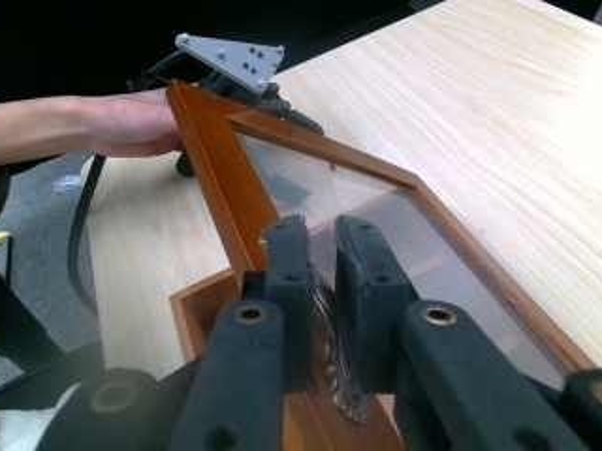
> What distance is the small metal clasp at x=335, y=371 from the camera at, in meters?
The depth is 0.10 m.
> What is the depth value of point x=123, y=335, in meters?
Maybe 0.34 m.
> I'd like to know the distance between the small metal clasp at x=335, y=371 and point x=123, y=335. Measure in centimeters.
That's roughly 29 cm.
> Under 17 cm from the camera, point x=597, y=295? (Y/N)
N
